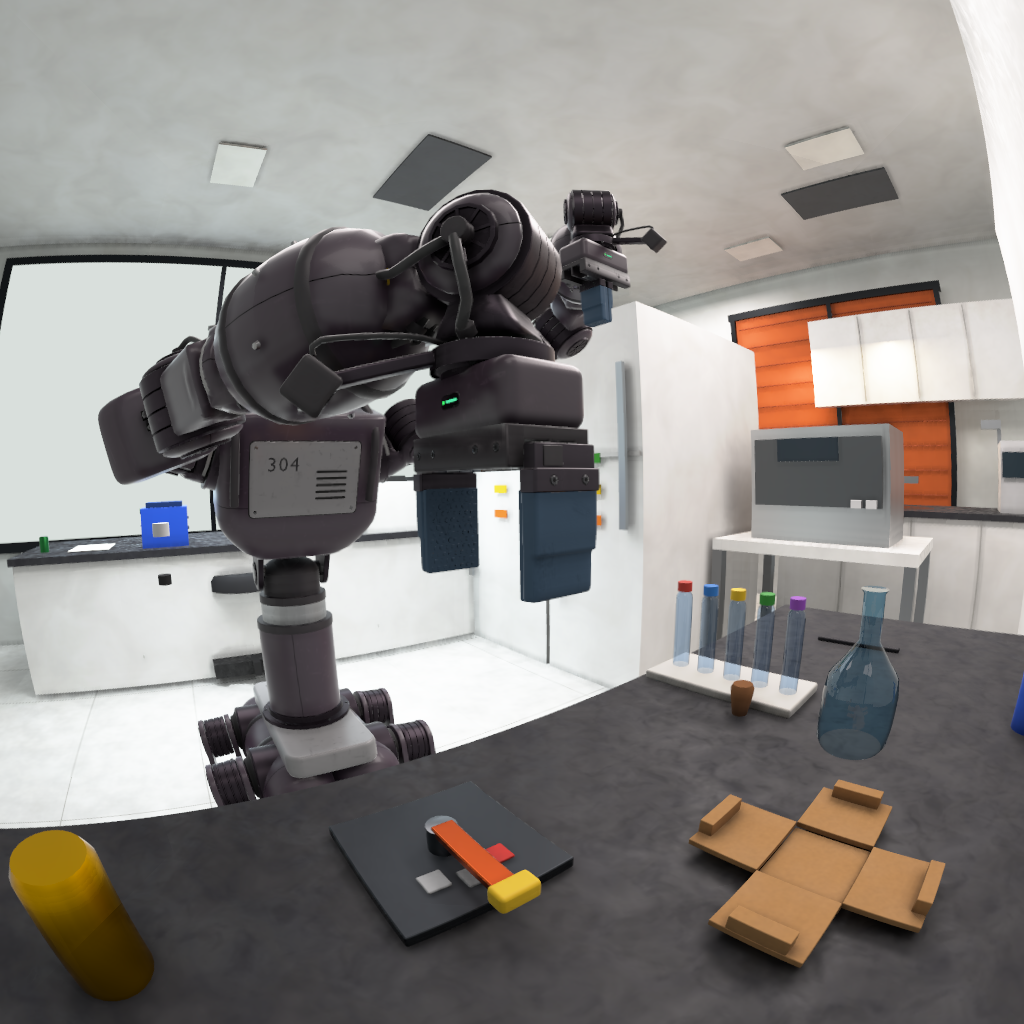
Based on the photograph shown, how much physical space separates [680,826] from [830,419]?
4.352 m

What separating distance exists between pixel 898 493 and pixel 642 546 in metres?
1.455

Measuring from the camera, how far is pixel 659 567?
7.796ft

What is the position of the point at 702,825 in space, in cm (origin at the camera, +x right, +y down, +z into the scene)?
(16.6, 27.3, 35.6)

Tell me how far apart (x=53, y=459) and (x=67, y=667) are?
1675 millimetres

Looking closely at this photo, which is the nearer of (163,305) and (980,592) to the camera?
(980,592)

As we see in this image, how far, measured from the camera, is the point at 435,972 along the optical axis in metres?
0.235

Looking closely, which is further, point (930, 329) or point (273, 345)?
point (930, 329)

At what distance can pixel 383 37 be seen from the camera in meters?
1.464

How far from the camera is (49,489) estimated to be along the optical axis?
2.553 metres

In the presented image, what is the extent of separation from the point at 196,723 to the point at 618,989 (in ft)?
7.842

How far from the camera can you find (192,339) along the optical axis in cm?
38.8

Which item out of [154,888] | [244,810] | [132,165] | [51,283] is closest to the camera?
[154,888]

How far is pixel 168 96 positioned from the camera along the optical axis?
146.6cm

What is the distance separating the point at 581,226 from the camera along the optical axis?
640 millimetres

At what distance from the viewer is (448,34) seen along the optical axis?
4.892 ft

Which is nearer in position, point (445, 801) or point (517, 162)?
point (445, 801)

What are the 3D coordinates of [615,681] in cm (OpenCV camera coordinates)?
(53.4, 87.4, 245.5)

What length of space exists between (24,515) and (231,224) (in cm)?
266.4

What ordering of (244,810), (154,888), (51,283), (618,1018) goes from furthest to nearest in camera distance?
(51,283)
(244,810)
(154,888)
(618,1018)

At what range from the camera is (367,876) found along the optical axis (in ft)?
1.050

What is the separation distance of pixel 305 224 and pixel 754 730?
13.305ft

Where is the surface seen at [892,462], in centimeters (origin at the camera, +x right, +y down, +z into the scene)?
(186.1, -24.2, 196.0)
